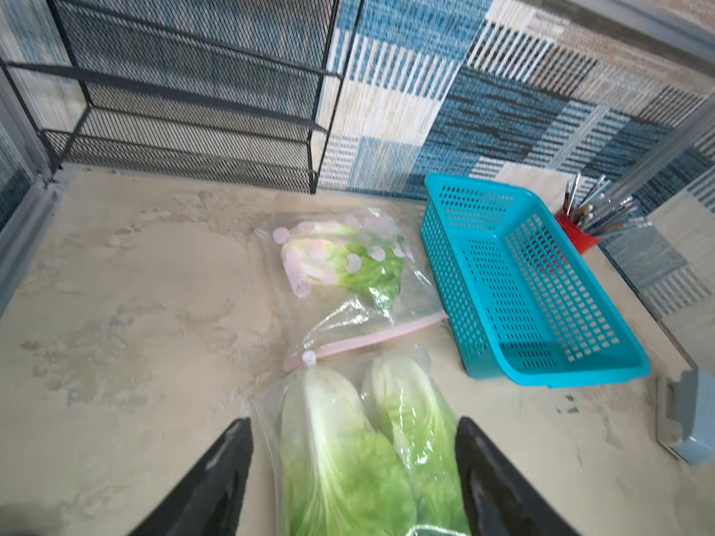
Q1. Guess how far point [512, 42] is from the lens. Tell me briefly.
A1. About 46.4 centimeters.

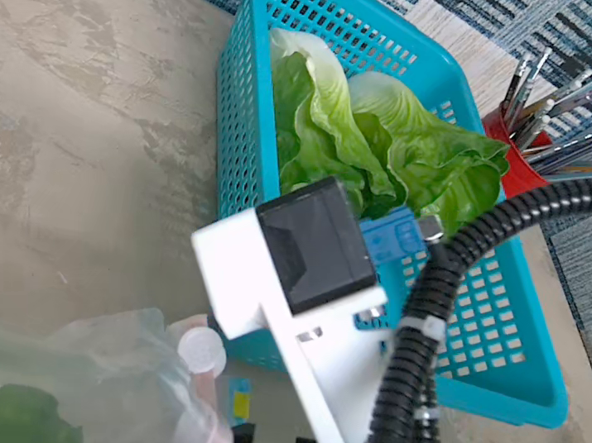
Q2. Guess how far point [400, 122] is from the lens. Tell me briefly.
A2. About 48.6 centimeters.

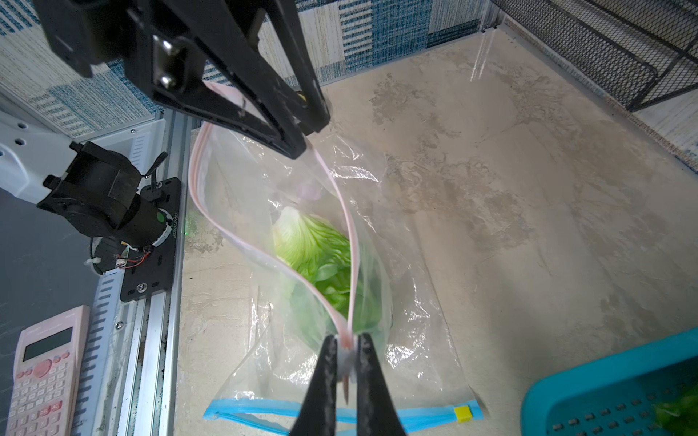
Q3. Guess how far point [234, 78] is from the lens. Tell me briefly.
A3. About 11.5 centimeters.

